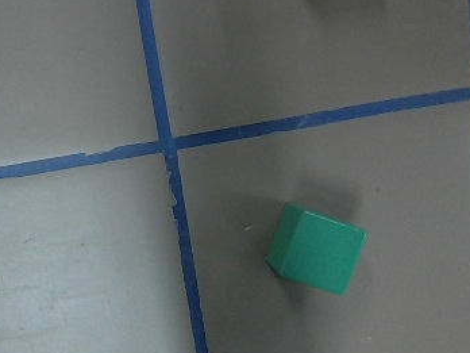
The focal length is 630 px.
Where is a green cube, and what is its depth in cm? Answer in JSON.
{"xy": [315, 250], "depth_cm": 44.6}
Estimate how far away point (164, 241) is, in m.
0.49
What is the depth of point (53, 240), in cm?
49.2
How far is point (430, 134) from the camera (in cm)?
48.2
